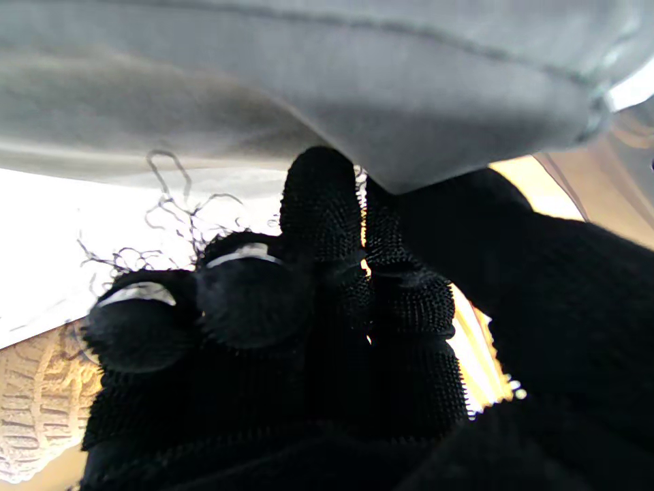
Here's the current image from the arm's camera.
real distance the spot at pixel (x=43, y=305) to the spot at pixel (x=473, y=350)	0.514 meters
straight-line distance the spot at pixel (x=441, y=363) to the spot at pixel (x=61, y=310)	0.442 meters
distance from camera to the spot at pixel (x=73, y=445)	0.420 meters
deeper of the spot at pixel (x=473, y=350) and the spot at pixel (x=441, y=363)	The spot at pixel (x=473, y=350)
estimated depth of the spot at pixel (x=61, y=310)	0.403 meters
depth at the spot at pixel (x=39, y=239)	0.229 meters
